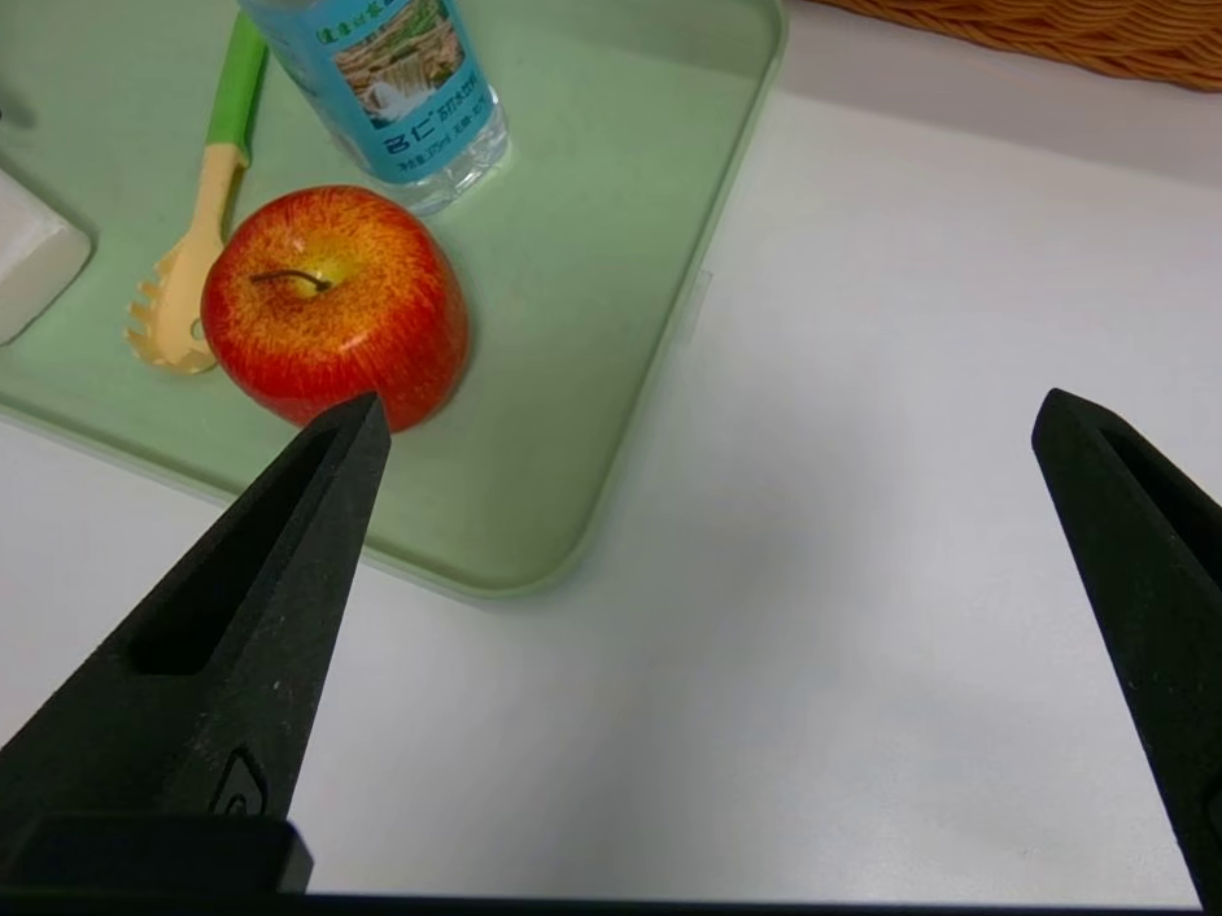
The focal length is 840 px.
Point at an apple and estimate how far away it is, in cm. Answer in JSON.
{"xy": [332, 295], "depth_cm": 24.9}
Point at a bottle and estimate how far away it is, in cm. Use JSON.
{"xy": [366, 38], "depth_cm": 24.9}
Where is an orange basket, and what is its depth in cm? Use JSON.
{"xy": [1203, 35], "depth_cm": 28.0}
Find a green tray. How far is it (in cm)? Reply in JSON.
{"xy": [632, 64], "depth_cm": 34.2}
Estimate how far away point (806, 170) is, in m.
0.320
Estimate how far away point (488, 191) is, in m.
0.331
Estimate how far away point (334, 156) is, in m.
0.345
